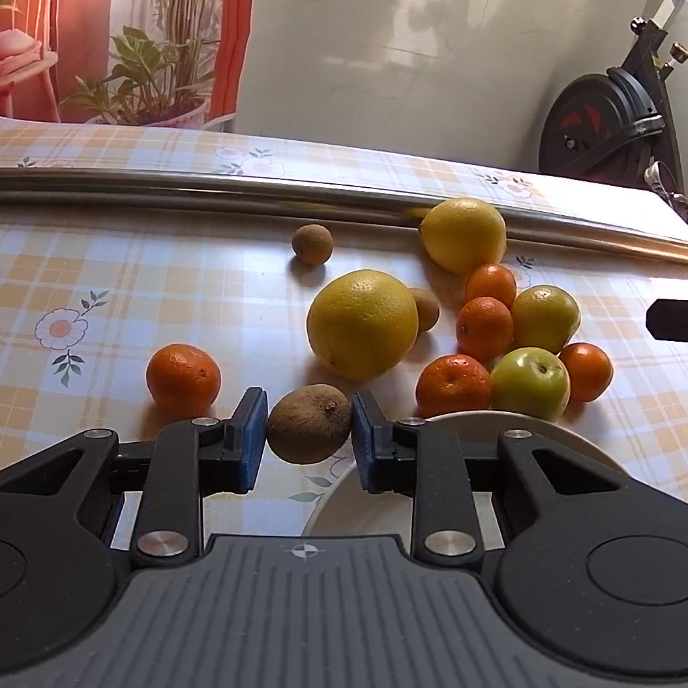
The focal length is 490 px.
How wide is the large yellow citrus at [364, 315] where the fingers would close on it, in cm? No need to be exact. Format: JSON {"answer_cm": 5}
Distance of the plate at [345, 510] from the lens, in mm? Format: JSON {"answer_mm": 183}
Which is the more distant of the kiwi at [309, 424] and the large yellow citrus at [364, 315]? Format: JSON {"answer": "large yellow citrus"}
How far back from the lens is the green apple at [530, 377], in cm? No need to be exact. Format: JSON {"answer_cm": 23}
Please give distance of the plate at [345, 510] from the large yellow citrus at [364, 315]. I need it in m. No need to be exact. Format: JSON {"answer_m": 0.09}
